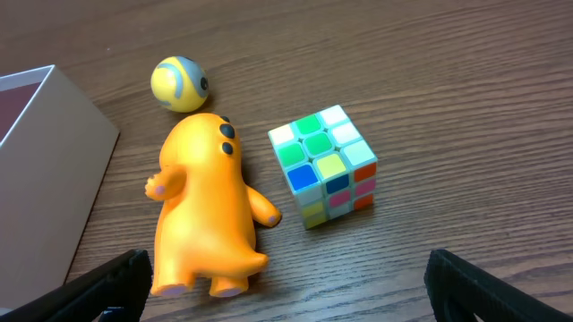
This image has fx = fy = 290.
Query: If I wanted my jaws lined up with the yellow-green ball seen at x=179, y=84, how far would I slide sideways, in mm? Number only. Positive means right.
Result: -103
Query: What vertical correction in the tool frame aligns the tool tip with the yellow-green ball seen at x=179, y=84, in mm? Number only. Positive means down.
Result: -21
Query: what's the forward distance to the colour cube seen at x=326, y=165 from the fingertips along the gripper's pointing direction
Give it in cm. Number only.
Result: 9.0
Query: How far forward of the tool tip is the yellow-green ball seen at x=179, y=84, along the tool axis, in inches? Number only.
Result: 8.5
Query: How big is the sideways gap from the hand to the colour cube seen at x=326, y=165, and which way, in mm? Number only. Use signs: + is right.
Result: 26
